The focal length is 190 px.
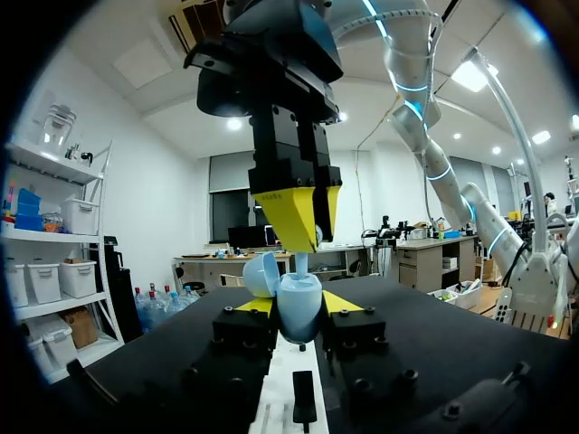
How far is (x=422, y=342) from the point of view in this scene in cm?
21.1

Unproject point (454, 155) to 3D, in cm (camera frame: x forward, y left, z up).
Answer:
(304.9, -354.7, 149.4)

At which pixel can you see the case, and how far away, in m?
(298, 315), 0.094 m

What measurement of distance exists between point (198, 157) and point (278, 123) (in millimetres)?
3656

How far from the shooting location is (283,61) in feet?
0.217

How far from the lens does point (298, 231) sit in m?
0.092

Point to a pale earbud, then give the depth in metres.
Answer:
[300,262], 0.110 metres

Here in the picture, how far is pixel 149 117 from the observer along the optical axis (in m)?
1.585

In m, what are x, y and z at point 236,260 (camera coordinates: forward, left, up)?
(2.277, 0.779, -0.505)

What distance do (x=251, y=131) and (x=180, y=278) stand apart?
2.309 m

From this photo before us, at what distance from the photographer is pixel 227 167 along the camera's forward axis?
3.198 metres

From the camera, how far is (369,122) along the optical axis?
2.384 meters

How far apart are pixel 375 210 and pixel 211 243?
285.4 centimetres

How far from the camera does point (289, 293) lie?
9.5 cm

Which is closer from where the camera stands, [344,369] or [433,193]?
[344,369]

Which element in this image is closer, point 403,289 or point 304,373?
point 304,373

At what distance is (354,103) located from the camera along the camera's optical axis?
197.0 centimetres

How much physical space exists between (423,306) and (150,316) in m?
1.952

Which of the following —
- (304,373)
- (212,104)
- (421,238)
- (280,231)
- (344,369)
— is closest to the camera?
(344,369)
